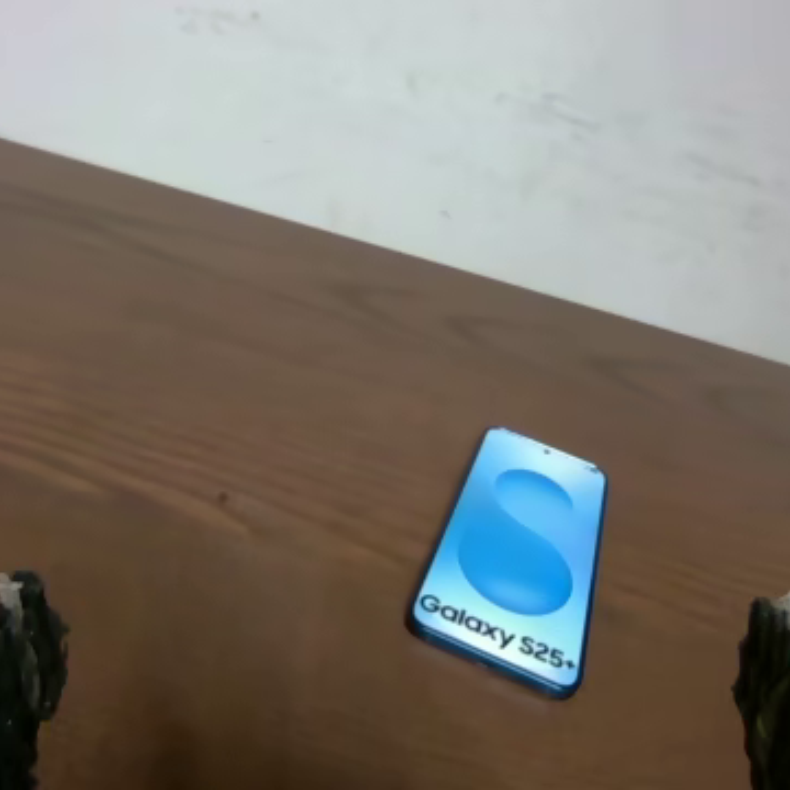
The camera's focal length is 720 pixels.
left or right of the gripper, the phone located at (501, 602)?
Right

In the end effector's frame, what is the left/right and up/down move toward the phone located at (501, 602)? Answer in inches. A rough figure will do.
Right 2 inches; down 6 inches

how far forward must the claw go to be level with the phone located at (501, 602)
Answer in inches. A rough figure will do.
7 inches

